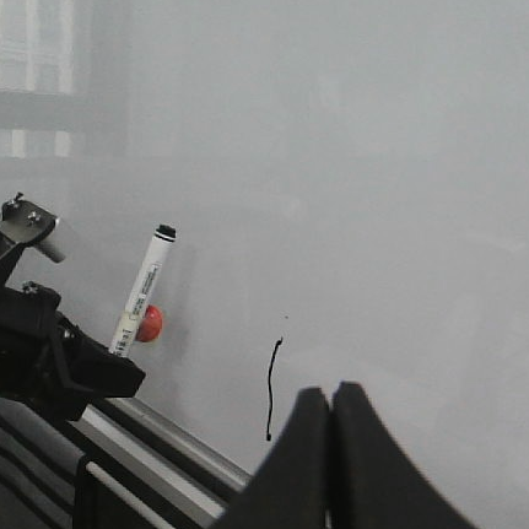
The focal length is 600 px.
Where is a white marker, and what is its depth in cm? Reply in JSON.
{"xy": [150, 270], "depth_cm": 44.0}
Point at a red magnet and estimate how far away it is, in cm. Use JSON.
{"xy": [150, 328], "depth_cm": 45.4}
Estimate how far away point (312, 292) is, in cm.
40.7
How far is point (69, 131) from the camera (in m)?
0.558
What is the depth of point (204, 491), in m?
0.519
